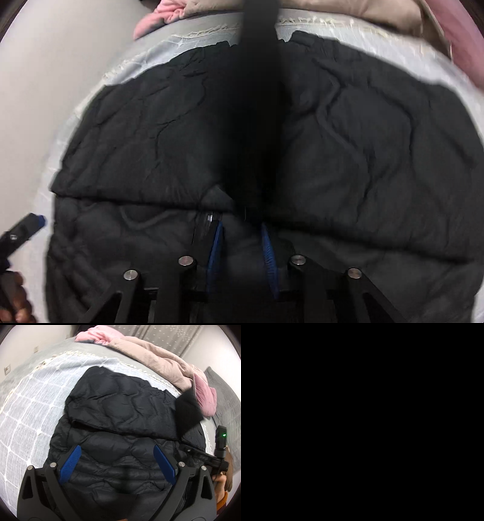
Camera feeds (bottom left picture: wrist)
<question>Distance of the puffy black jacket seen at 120,403 from the lens, in cm? Round it.</question>
<answer>Around 20 cm.</answer>
<question>How far is the surface at 156,380 from me, looking through this camera, in cm? Round it.</question>
<answer>Around 46 cm.</answer>
<question>Camera-to-surface at 153,361 range, in cm? Round it.</question>
<answer>Around 55 cm.</answer>
<question>So how far away from us is the surface at 115,485 in this picture, in cm? Round it.</question>
<answer>Around 14 cm.</answer>
<question>Need depth of the surface at 50,473 from the camera. (in cm) Round it.</question>
<answer>Around 5 cm.</answer>
